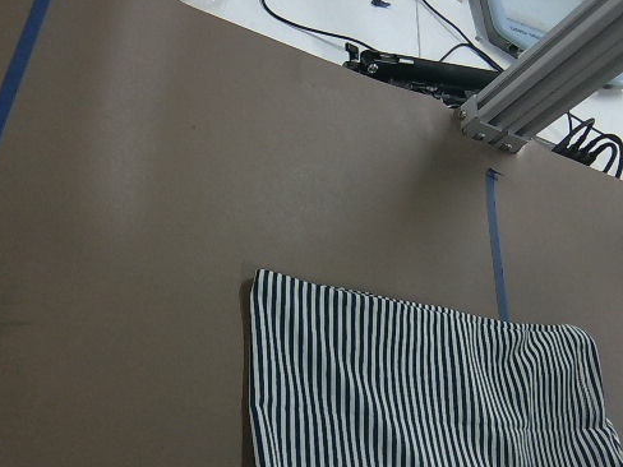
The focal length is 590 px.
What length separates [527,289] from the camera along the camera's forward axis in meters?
0.518

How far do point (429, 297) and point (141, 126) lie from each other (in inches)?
9.84

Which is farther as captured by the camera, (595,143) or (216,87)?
(595,143)

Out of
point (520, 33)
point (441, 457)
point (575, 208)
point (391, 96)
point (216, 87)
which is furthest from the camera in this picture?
point (520, 33)

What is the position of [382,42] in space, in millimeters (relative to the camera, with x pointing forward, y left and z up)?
(743, -88, 238)

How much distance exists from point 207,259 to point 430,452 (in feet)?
0.655

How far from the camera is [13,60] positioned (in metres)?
0.386

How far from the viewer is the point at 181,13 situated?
46.9 centimetres

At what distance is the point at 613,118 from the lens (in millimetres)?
903

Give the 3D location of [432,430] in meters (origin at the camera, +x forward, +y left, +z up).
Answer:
(0.413, -0.083, -0.137)

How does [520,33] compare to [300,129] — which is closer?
[300,129]

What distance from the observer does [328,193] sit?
462 millimetres

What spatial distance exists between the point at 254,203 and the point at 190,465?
0.595 feet

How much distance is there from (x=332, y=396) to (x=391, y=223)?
153 mm

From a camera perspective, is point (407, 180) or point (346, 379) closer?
point (346, 379)

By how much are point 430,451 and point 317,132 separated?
25.5 cm

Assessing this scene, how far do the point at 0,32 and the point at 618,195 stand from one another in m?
0.600

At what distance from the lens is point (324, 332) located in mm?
407

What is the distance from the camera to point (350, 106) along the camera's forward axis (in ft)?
1.683

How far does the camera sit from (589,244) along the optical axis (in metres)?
0.585

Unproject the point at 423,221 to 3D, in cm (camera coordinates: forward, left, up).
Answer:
(49.5, -9.3, 1.0)

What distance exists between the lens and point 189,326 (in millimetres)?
367

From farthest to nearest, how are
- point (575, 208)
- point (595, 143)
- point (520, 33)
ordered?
1. point (520, 33)
2. point (595, 143)
3. point (575, 208)
